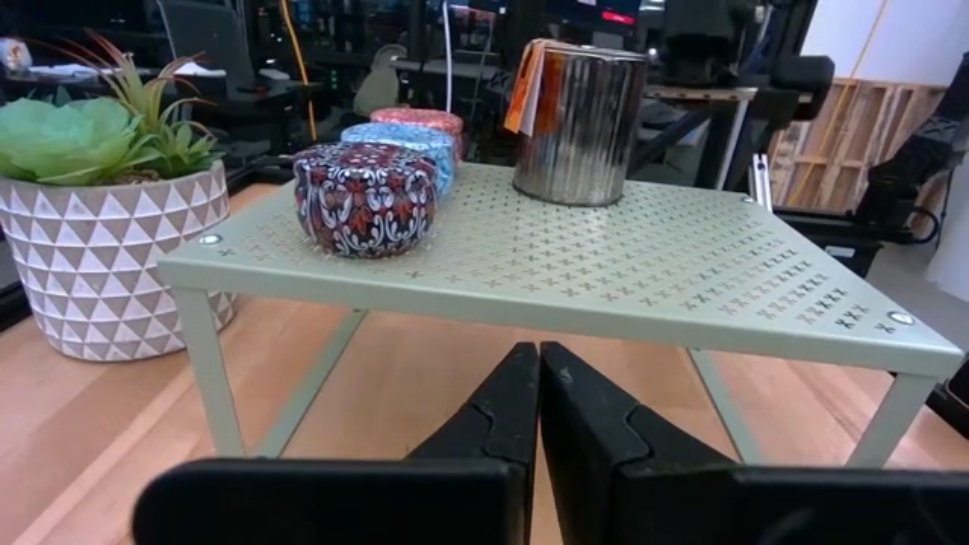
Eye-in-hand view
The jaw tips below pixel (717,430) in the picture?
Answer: No.
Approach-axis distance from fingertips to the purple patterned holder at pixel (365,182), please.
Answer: Something like 8.7 centimetres.
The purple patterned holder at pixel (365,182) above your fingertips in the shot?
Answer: Yes.
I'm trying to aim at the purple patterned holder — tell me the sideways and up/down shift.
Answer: 5.6 centimetres to the left and 2.6 centimetres up, then it's aligned.
